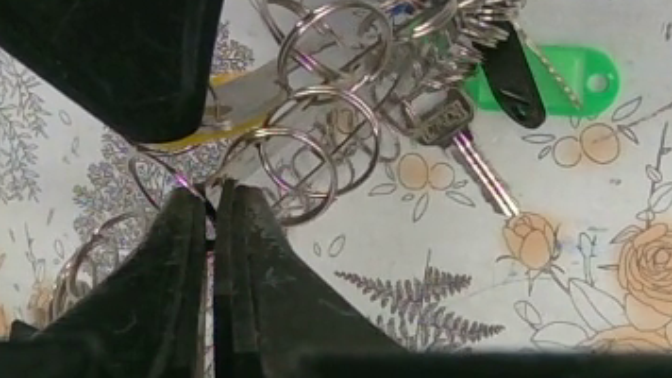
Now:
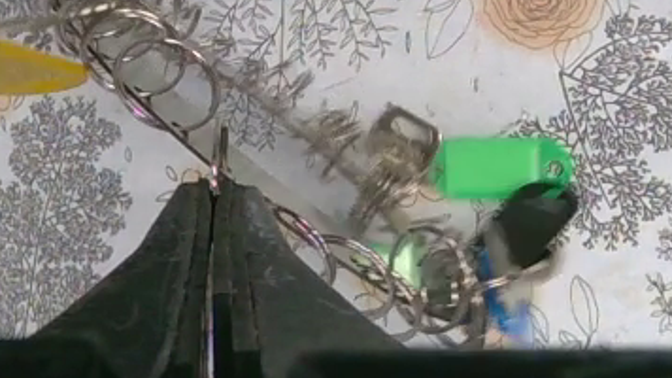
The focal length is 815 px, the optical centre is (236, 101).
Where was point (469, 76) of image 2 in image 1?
[660, 21]
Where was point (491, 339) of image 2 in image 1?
[654, 325]
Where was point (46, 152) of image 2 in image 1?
hidden
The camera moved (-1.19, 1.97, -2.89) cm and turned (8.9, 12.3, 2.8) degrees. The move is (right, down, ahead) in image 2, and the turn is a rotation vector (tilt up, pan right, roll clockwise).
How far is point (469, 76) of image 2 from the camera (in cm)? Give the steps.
Same point in image 1: (660, 21)
Lens distortion: small
With the camera's turn undone = (660, 21) rotated by (-8.9, -12.3, -2.8) degrees = (455, 135)
Shift in y = 135 - 76 = 59 px
Pixels from centre = 135 - 101 = 34 px
Depth = (focal length · move down - pixels from centre · move ahead) / shift = (815 · 1.97 - 34 · (-2.89)) / 59 = (1605.55 - (-98.26)) / 59 = 1703.81 / 59 = 28.9 cm
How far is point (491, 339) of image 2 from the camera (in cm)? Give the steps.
Same point in image 1: (654, 325)
Lens distortion: small
With the camera's turn undone = (654, 325) rotated by (-8.9, -12.3, -2.8) degrees = (480, 427)
Shift in y = 427 - 339 = 88 px
Pixels from centre = 427 - 101 = 326 px
Depth = (focal length · move down - pixels from centre · move ahead) / shift = (815 · 1.97 - 326 · (-2.89)) / 88 = (1605.55 - (-942.14)) / 88 = 2547.69 / 88 = 29.0 cm
